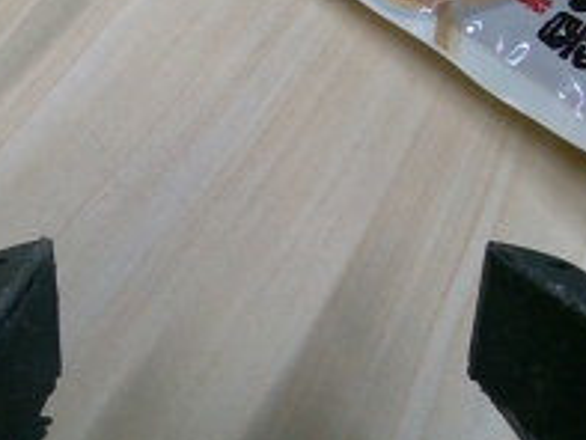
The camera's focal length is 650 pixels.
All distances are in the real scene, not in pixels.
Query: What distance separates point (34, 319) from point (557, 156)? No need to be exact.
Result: 14 cm
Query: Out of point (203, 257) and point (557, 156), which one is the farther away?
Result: point (557, 156)
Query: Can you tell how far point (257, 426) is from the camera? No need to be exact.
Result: 13 cm
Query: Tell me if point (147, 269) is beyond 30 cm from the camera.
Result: no
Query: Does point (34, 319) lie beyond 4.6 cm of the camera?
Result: yes
